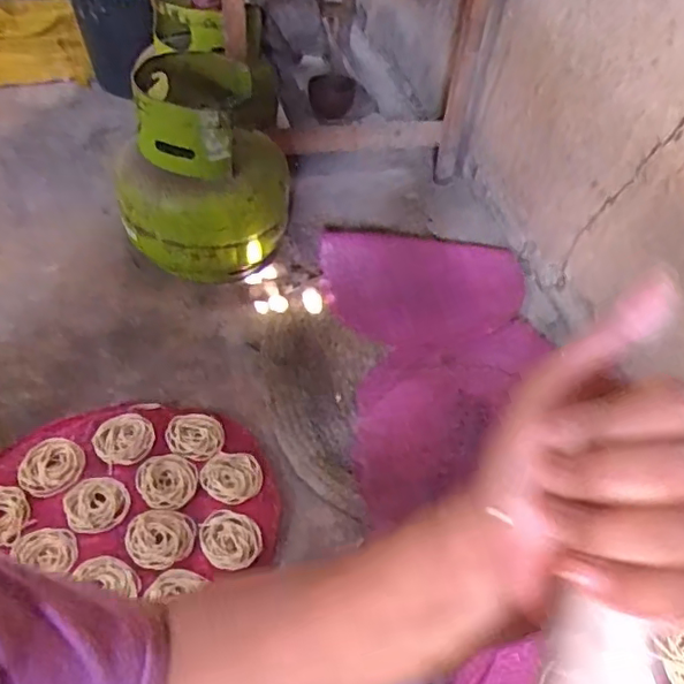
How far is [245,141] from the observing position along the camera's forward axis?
1074 millimetres

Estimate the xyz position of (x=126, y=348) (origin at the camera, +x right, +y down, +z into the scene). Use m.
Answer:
(-0.310, 0.009, 0.964)

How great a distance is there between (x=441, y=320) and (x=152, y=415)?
0.490m

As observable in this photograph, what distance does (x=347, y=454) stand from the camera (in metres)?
0.897

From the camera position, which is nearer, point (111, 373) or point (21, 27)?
point (111, 373)

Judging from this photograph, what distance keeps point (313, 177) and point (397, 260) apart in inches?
16.95

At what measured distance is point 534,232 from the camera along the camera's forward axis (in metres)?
1.167

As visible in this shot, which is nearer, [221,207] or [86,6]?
[221,207]

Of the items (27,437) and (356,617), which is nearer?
(356,617)

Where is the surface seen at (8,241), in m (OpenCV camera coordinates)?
(-0.586, -0.177, 1.179)

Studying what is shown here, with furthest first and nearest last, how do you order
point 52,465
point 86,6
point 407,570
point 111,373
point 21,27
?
point 21,27 > point 86,6 > point 111,373 > point 52,465 > point 407,570

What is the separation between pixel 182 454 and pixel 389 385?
1.003ft

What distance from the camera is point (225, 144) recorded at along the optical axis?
3.176 ft

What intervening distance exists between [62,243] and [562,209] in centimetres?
84.4

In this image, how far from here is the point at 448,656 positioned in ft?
0.907

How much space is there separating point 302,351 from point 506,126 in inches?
21.92

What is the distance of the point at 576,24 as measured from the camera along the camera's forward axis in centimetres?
102.5

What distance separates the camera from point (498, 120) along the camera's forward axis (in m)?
1.223

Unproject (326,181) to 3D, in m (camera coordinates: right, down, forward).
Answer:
(-0.035, -0.359, 1.500)

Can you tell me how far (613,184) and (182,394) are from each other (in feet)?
2.226

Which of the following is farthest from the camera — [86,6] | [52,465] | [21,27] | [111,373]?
[21,27]

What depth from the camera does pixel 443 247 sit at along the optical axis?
3.959 ft

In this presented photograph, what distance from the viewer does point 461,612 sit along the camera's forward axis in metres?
0.264
